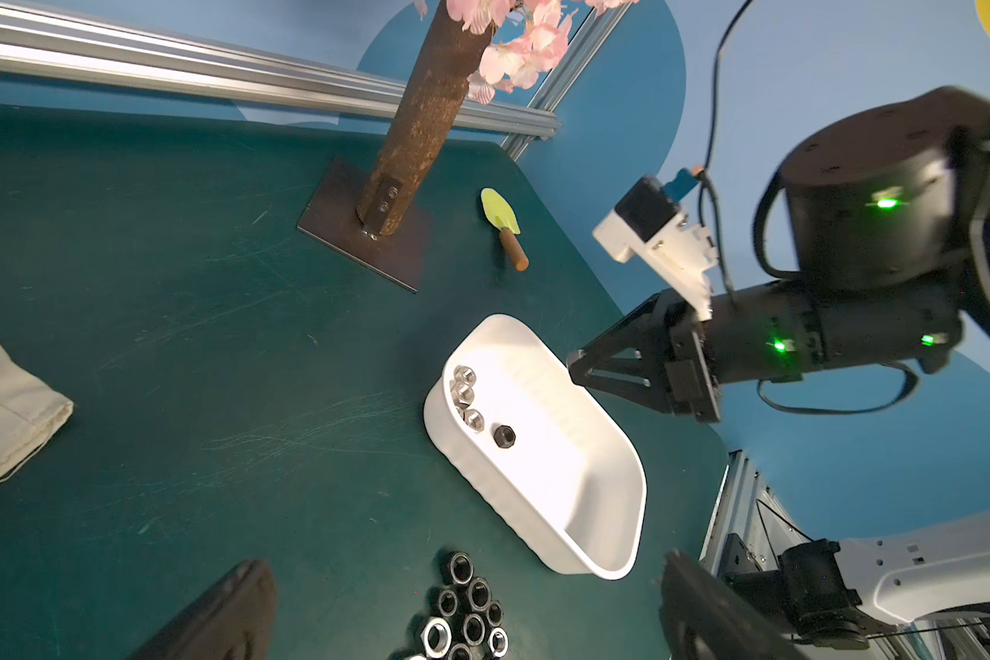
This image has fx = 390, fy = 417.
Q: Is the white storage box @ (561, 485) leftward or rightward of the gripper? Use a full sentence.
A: Aligning the TCP with the white storage box @ (561, 485) requires a shift to the right.
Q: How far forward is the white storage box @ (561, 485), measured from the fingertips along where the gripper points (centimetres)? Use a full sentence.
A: The approach-axis offset between the TCP and the white storage box @ (561, 485) is 25.1 centimetres.
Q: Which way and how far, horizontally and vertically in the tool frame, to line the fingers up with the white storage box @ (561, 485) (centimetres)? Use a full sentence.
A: The alignment correction needed for the white storage box @ (561, 485) in the end effector's frame is 10.3 centimetres to the right and 24.4 centimetres down.
